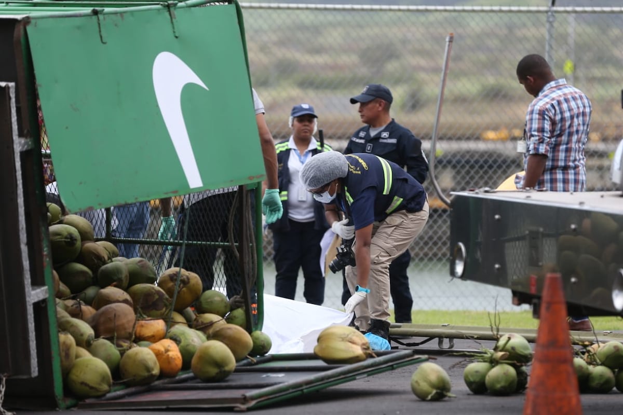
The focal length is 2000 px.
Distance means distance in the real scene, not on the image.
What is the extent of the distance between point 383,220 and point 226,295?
2278 millimetres

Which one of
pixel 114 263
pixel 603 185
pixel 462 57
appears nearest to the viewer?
pixel 114 263

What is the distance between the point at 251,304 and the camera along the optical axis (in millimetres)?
12422

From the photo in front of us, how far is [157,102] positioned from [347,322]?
399cm

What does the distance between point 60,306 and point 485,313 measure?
995 cm

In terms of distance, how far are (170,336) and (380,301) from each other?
141 inches

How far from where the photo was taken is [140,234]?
13570 mm

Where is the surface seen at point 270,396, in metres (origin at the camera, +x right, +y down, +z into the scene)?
(-0.19, 0.89, 9.37)

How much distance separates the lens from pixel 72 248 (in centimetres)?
1099

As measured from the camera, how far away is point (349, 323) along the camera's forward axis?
14086mm

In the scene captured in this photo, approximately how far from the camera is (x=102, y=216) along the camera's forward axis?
44.2 ft

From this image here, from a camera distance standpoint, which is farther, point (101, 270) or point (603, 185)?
point (603, 185)

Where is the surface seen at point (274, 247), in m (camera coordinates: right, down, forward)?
(-0.32, 0.35, 17.37)

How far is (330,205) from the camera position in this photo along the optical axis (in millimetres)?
15695

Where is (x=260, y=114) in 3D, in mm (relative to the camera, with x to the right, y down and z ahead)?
(-339, -614, 13234)

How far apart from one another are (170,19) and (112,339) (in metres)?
1.68

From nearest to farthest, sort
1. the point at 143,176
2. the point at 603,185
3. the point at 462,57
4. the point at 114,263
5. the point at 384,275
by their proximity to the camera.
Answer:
the point at 143,176 → the point at 114,263 → the point at 384,275 → the point at 603,185 → the point at 462,57

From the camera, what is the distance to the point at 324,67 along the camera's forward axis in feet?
129

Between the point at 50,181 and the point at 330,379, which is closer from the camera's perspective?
the point at 330,379

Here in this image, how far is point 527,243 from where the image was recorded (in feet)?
28.9

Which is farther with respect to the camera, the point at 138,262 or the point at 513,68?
the point at 513,68

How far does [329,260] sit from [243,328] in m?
4.69

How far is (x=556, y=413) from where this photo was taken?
7.82m
